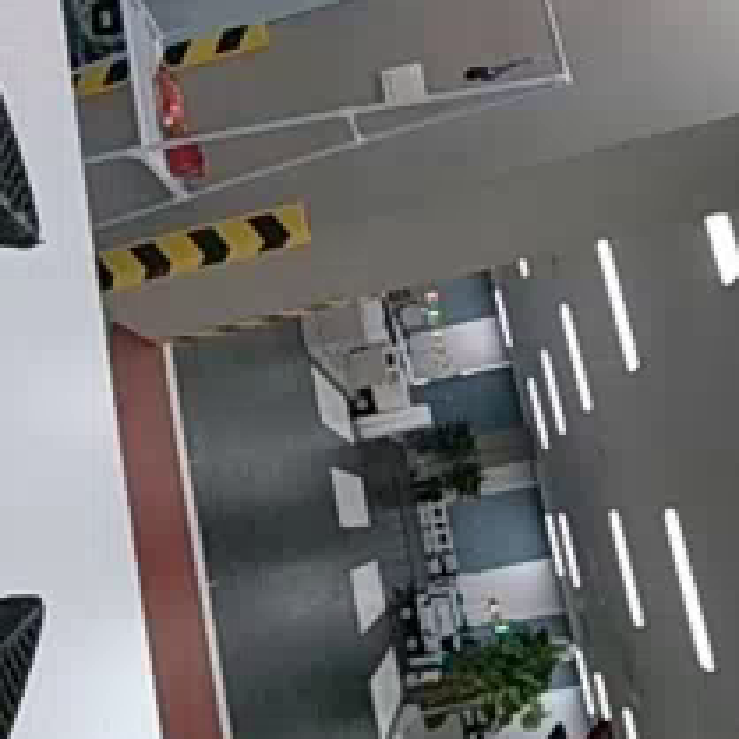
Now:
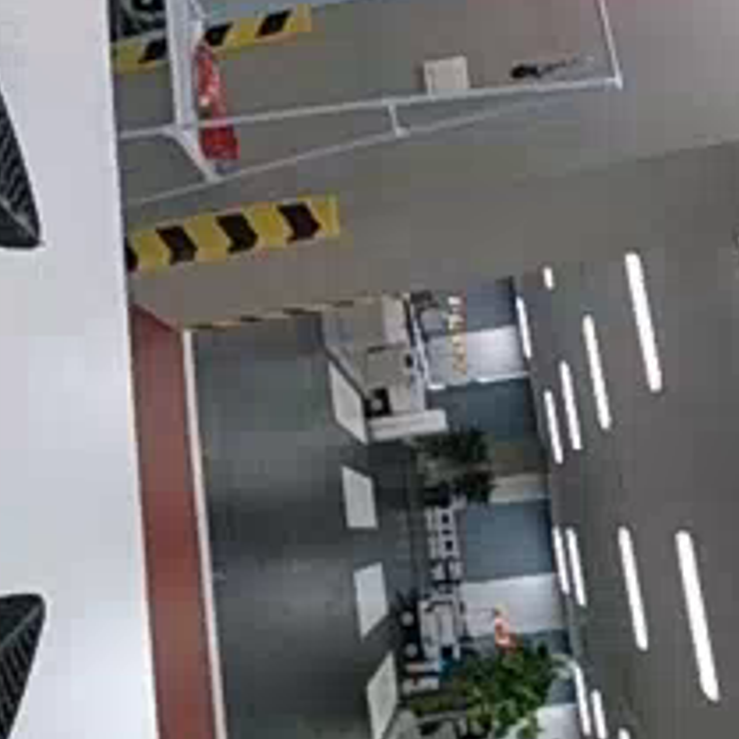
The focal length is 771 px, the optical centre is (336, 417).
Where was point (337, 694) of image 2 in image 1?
[341, 691]
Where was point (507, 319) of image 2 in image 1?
[486, 311]
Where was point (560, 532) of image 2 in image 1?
[552, 518]
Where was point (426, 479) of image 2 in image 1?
[415, 474]
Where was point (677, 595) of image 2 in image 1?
[668, 572]
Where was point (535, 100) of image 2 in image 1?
[489, 101]
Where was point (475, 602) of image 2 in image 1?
[472, 593]
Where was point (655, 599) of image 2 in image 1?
[648, 577]
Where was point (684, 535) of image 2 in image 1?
[671, 513]
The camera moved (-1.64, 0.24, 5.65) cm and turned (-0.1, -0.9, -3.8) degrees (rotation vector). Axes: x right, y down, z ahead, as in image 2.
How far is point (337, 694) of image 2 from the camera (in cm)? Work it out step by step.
Match in image 1: (341, 691)
Lens distortion: small
Corrected for the turn = (341, 691) rotated by (0.1, 0.9, 3.8) degrees = (335, 690)
Parallax in y = 690 - 694 = -4 px, too small to triangulate
Depth: about 536.3 cm
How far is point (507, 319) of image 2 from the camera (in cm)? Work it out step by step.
Match in image 1: (486, 311)
Lens distortion: small
Corrected for the turn = (486, 311) rotated by (0.1, 0.9, 3.8) degrees = (505, 320)
Parallax in x = 505 - 507 = -2 px, too small to triangulate
Depth: about 1083.9 cm
